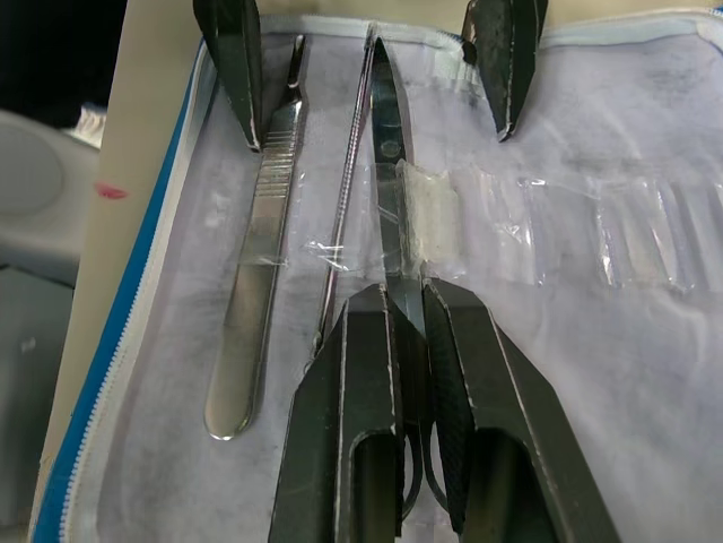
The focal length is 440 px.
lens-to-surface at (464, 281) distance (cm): 11.4
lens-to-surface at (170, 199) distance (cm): 11.9
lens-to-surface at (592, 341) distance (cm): 10.8
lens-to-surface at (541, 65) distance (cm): 14.7
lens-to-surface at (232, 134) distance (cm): 13.1
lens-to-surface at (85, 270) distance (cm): 11.5
